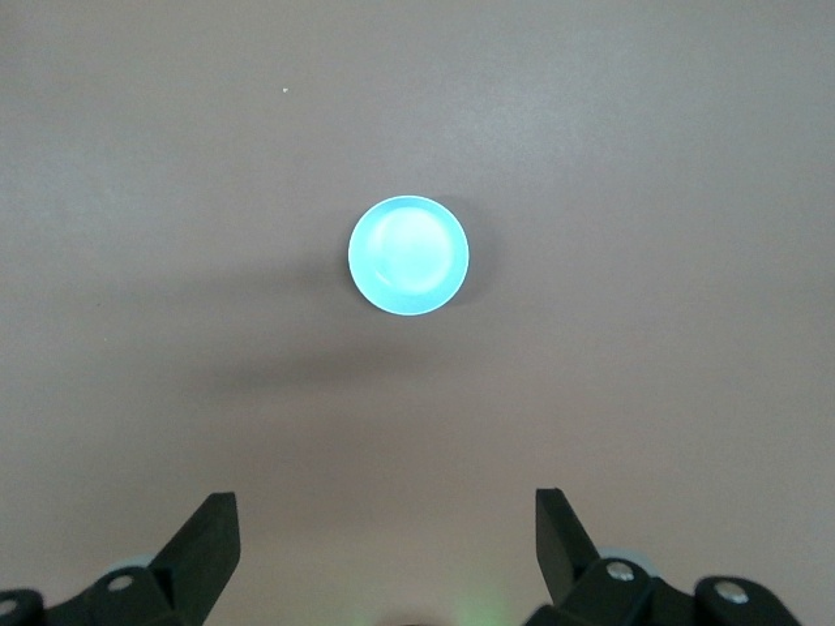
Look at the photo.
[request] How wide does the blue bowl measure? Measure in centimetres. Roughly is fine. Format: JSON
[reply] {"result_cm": 12}
